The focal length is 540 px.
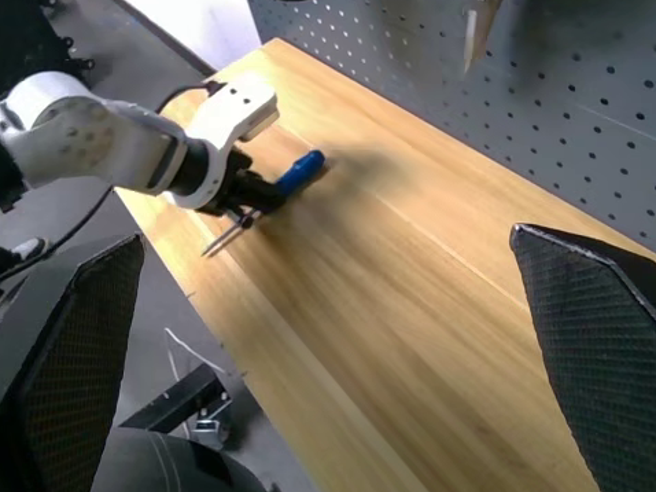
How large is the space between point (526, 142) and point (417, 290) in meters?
0.16

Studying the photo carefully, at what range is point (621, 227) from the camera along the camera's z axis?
42.4cm

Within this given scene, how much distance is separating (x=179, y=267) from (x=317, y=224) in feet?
0.45

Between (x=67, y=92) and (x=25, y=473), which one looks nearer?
(x=25, y=473)

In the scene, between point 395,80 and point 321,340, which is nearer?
point 321,340

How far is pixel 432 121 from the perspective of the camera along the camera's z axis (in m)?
0.56

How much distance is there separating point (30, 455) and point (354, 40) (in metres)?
0.59

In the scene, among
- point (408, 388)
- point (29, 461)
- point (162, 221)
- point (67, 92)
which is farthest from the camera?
point (162, 221)

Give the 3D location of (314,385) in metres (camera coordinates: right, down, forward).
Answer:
(-0.010, 0.102, 0.405)

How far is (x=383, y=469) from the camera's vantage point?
359 mm

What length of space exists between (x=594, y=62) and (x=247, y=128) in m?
0.26

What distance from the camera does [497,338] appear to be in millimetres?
395

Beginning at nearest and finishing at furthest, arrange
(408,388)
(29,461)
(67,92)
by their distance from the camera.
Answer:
(29,461), (67,92), (408,388)

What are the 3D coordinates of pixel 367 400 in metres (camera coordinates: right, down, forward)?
(0.027, 0.108, 0.389)

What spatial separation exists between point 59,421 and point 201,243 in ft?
1.53

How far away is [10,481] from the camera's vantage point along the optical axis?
0.06 m

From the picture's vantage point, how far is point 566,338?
0.09m

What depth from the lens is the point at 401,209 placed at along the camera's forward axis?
1.607 feet

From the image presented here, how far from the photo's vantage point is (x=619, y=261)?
79 millimetres

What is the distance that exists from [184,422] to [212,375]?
0.418ft

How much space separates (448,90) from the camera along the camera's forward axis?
1.658 ft

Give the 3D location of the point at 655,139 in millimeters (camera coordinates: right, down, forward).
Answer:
(205, -67, 351)
